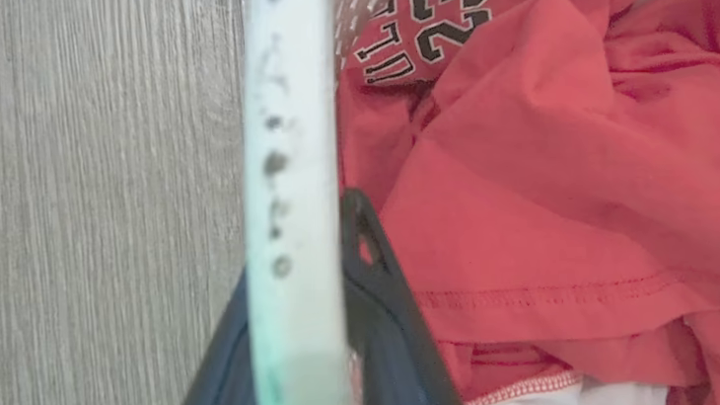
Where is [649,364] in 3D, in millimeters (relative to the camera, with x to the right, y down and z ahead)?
(103, 57, 182)

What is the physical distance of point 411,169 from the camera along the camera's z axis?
161 mm

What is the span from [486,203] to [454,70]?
0.05m

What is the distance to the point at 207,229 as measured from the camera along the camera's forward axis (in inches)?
8.55

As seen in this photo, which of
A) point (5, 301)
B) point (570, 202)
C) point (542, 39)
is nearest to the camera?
point (542, 39)

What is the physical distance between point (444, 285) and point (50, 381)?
0.564 feet

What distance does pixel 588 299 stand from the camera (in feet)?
0.54

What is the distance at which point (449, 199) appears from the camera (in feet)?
0.53

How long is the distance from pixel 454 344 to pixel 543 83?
0.09 metres

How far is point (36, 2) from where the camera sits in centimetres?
20.5

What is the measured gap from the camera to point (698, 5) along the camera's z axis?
18.9 centimetres

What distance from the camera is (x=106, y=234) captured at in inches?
8.24

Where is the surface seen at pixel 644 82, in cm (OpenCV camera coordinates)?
(10.6, -4.5, 17.8)

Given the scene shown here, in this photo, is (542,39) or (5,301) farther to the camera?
(5,301)

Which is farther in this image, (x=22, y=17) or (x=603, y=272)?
(x=22, y=17)

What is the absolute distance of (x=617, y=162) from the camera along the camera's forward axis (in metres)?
0.14

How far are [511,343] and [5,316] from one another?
0.20 metres

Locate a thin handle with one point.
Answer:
[290,49]
